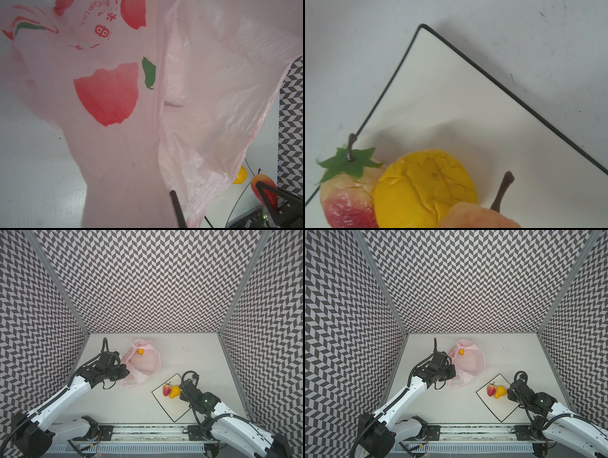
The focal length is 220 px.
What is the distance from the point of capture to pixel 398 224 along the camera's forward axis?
0.394ft

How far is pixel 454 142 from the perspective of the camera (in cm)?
17.6

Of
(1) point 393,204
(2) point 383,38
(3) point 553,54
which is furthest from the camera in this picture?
(2) point 383,38

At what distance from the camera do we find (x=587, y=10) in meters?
0.16

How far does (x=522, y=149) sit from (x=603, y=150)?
54mm

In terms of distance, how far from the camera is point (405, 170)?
0.418 feet

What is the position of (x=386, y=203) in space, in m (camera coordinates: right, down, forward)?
(-0.039, 0.047, 0.124)

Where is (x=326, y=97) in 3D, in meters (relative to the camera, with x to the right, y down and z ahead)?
(-0.131, -0.016, 0.230)

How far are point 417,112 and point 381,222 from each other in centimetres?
8.6

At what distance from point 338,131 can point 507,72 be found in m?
0.17

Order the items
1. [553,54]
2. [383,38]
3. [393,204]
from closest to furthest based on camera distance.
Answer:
[393,204] → [553,54] → [383,38]

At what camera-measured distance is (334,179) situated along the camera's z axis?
14.5cm

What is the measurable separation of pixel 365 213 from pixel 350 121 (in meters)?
0.10

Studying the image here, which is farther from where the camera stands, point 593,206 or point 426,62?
point 426,62

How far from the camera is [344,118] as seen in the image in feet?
0.72

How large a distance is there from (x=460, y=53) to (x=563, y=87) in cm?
8.4

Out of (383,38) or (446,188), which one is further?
(383,38)

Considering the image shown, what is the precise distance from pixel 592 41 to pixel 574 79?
0.095ft

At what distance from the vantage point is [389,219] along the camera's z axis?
0.402ft

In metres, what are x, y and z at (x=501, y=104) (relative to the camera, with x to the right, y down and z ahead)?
(0.035, -0.007, 0.170)

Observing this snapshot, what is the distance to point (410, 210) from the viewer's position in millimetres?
119

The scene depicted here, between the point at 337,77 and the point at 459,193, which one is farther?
the point at 337,77

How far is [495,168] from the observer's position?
0.17 metres
